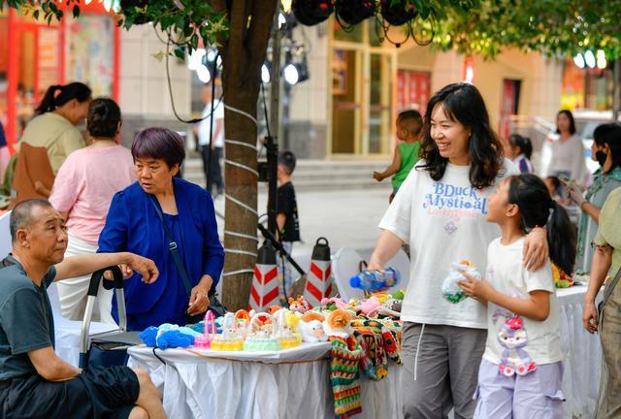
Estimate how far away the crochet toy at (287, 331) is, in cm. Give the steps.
Edges: (284, 308), (290, 348)
True size ≈ 19.2 cm
Apparent size = √((290 - 284)² + (348 - 308)²) = 40 px
Focal length ≈ 1110 px
Depth = focal length · true size / apparent size = 1110 · 19.2 / 40 = 532.8 cm
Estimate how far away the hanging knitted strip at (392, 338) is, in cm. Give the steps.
Edges: (392, 319), (392, 361)
True size ≈ 21.8 cm
Apparent size = 361 - 319 = 42 px
Depth = focal length · true size / apparent size = 1110 · 21.8 / 42 = 576.1 cm
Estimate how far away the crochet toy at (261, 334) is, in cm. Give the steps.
Edges: (261, 312), (261, 351)
True size ≈ 18.0 cm
Apparent size = 351 - 312 = 39 px
Depth = focal length · true size / apparent size = 1110 · 18.0 / 39 = 512.3 cm
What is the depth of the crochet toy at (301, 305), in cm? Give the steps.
Edges: (288, 306), (312, 306)
True size ≈ 12.7 cm
Apparent size = 312 - 288 = 24 px
Depth = focal length · true size / apparent size = 1110 · 12.7 / 24 = 587.4 cm
